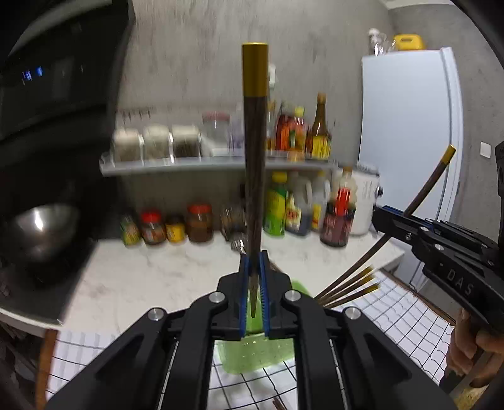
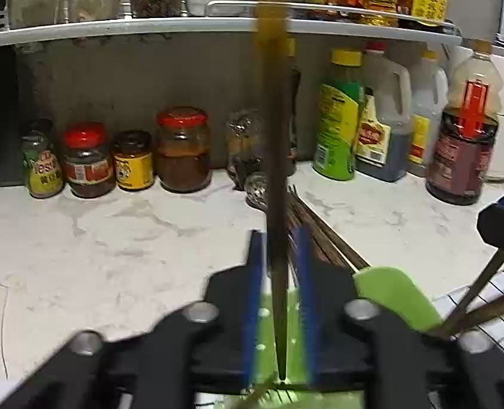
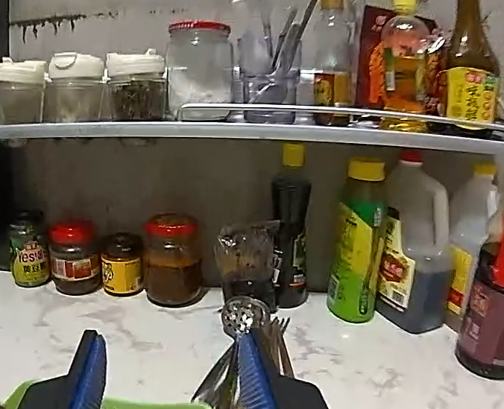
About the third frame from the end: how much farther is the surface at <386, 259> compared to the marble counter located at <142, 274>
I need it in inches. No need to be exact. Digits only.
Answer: 5
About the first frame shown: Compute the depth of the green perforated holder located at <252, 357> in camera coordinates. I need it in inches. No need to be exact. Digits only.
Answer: 9
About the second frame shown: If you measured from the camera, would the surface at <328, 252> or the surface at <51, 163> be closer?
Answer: surface at <328, 252>
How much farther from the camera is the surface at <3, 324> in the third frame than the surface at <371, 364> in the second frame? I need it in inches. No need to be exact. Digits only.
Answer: 21
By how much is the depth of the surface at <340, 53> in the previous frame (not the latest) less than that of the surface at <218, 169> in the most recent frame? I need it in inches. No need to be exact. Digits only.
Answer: 5
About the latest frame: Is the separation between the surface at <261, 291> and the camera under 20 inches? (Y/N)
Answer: N
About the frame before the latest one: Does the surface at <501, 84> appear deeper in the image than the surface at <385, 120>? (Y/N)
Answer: N
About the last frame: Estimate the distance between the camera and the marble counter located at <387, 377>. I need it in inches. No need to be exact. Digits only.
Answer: 22
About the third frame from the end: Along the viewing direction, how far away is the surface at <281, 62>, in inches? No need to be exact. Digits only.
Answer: 24
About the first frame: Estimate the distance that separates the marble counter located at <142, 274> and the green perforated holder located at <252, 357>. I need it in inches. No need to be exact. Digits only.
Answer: 15
